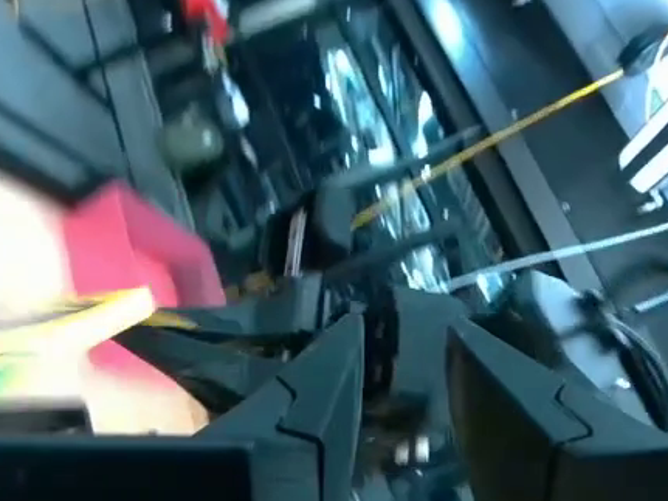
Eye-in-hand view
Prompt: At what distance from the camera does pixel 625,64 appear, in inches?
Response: ~110.1 inches

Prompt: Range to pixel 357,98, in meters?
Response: ~3.992 meters

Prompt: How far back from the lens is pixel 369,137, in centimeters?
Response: ~390.1 centimeters

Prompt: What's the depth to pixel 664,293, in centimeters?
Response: ~295.0 centimeters

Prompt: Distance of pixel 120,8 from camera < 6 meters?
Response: Yes

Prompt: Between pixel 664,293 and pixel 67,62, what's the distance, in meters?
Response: ~3.751 meters

